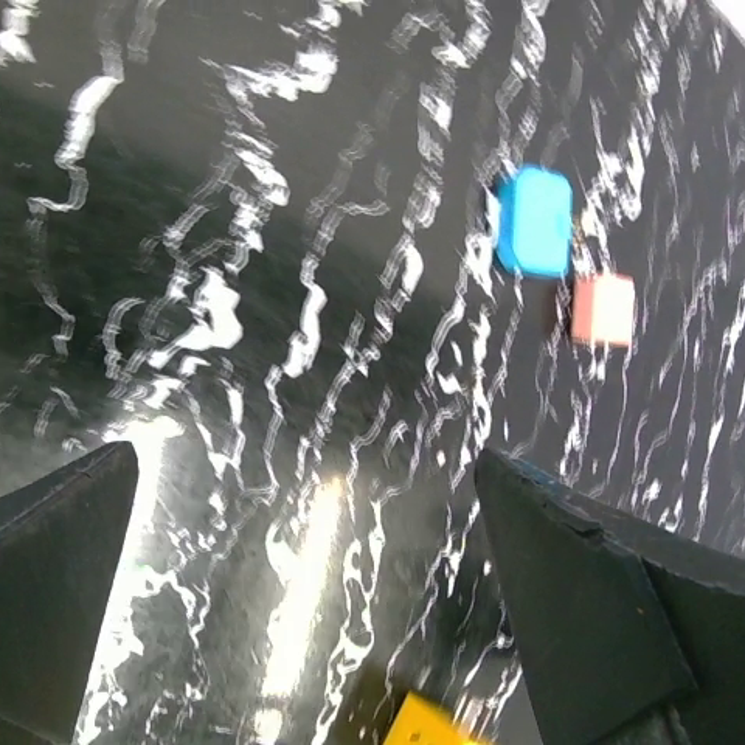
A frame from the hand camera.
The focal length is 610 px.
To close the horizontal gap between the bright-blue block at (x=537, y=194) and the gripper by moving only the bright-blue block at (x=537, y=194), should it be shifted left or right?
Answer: Left
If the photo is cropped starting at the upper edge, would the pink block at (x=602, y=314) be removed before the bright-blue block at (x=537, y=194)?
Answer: No
